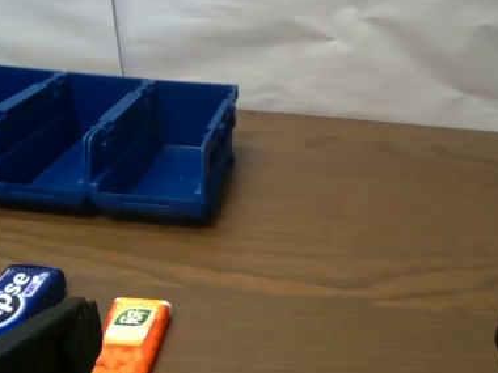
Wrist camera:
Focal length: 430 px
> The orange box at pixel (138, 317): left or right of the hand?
left
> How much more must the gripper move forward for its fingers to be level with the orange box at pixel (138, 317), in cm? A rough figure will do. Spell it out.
twelve centimetres
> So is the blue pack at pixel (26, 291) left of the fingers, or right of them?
left
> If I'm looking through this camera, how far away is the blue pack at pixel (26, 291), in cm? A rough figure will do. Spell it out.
twenty-seven centimetres
